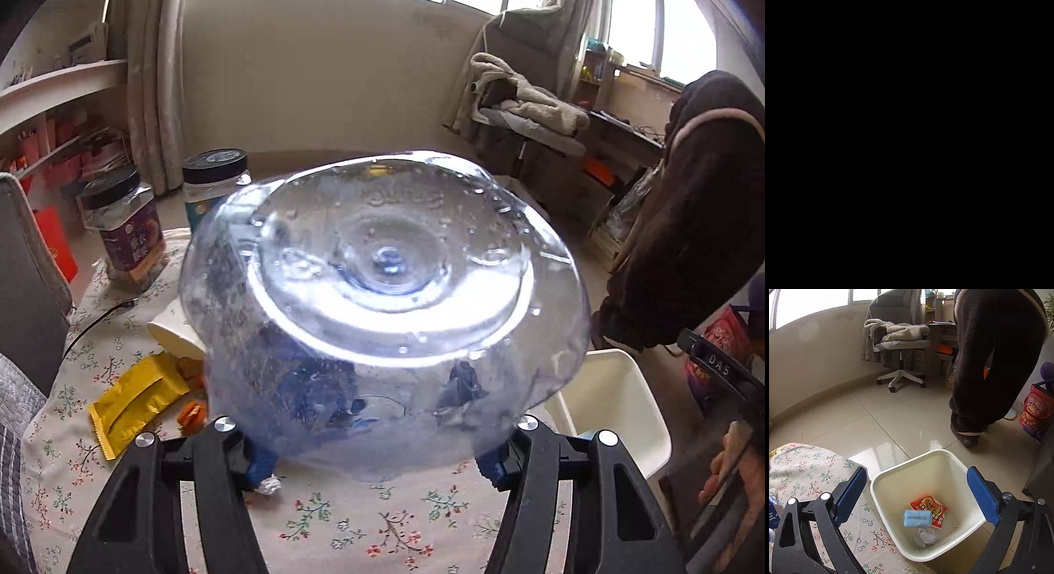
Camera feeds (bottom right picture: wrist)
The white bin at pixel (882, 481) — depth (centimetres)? roughly 30.4 centimetres
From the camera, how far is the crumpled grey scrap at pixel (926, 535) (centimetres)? roughly 32.2 centimetres
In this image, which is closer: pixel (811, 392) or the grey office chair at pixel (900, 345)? the grey office chair at pixel (900, 345)
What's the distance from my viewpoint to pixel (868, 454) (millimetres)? roughly 705 millimetres
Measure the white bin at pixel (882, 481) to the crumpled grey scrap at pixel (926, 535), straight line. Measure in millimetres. roughly 228 millimetres
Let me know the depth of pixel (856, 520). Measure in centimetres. roughly 21.3 centimetres
